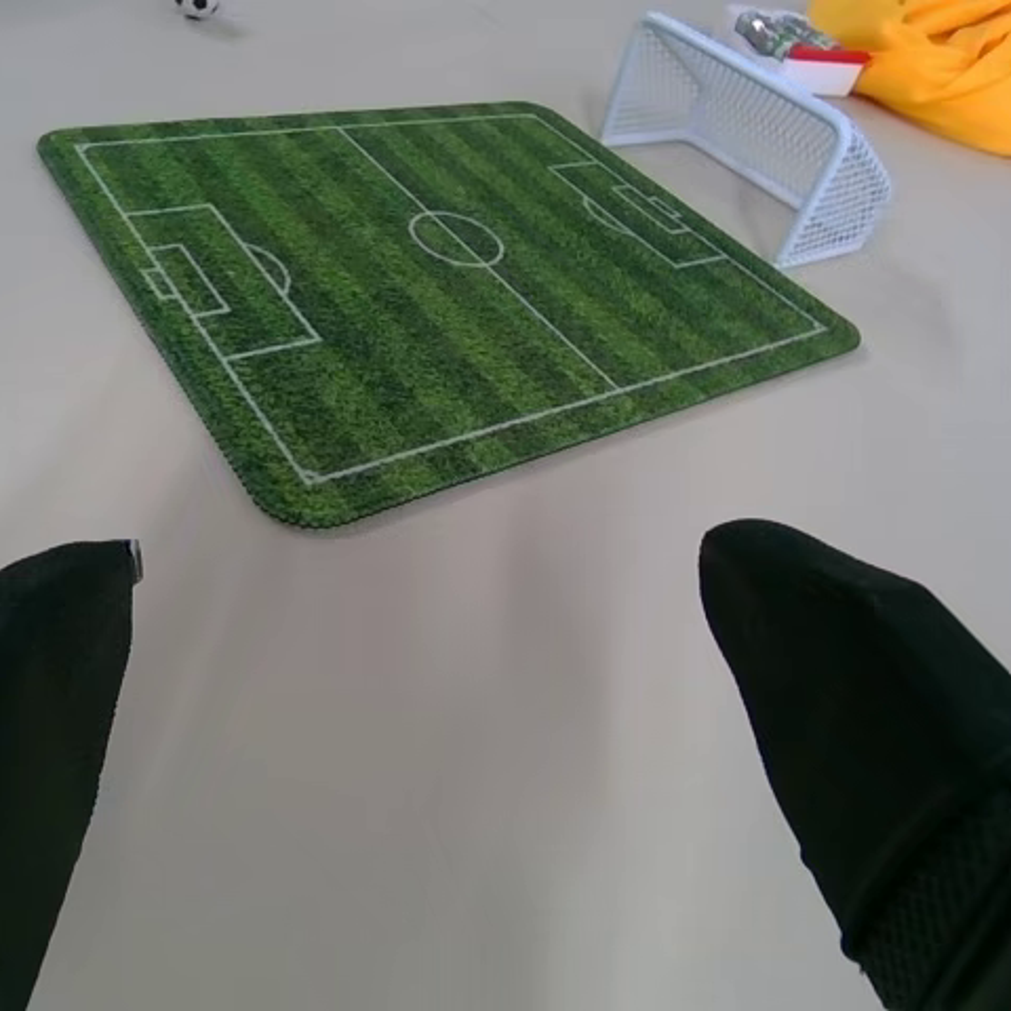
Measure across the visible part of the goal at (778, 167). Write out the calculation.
True size ≈ 12.5 cm
Edge pixels: (623, 57), (871, 233)
Size in pixels = √((871 − 623)² + (233 − 57)²) = 304 px
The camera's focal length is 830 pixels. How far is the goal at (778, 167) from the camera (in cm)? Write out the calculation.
Depth = focal length × true size ÷ size in pixels = 830 × 12.5 ÷ 304 = 34.1 cm
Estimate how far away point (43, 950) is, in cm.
7.4
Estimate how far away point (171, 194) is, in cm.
27.5
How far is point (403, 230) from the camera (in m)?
0.29
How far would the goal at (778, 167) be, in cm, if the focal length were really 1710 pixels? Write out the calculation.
Depth = focal length × true size ÷ size in pixels = 1710 × 12.5 ÷ 304 = 70.3 cm
